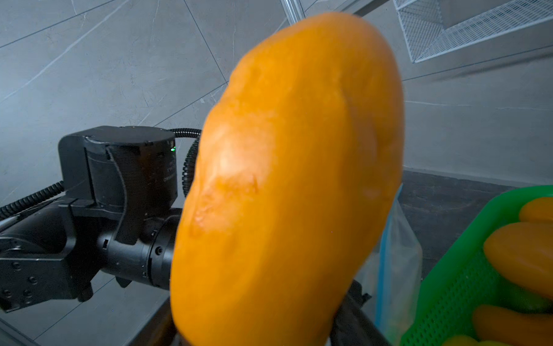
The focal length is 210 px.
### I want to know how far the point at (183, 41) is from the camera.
around 52.1 cm

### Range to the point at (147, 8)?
around 47.8 cm

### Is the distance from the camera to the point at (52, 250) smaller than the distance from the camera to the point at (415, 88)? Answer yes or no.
yes

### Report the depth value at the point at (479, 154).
around 47.2 cm

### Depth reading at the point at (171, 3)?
around 49.8 cm

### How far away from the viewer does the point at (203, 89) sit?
around 56.1 cm

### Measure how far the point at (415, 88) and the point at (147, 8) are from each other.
around 65.7 cm

